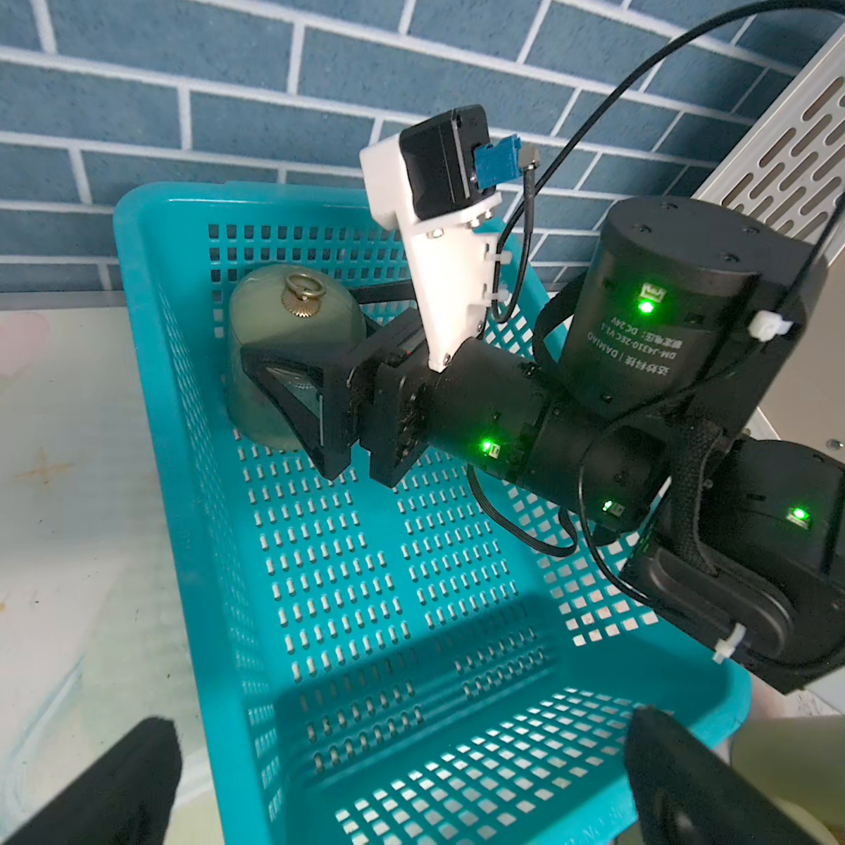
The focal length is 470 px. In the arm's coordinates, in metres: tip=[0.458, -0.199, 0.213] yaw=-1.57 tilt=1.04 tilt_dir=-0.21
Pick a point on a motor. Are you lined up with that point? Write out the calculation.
Motor: at (670, 293)
Going straight down, the gripper lands at: (280, 738)
Error right in the image ≈ 0.069 m
Error up in the image ≈ 0.101 m
Image right, in the arm's axes = (cos(yaw), sin(yaw)) = (cos(-1.57), sin(-1.57)) = (0.001, -1.000)
Image up, in the arm's axes = (-sin(yaw), cos(yaw)) = (1.000, 0.001)
Move = error right × image right + error up × image up = 0.069 × (0.001, -1.000) + 0.101 × (1.000, 0.001) = (0.101, -0.069) m
Goal = tip + move = (0.458, -0.199) + (0.101, -0.069) = (0.559, -0.268) m
Length of the move = √(0.101² + (-0.069)²) = 0.122 m
Lined up (within 0.02 m)? 0.122 ≥ 0.02, so no
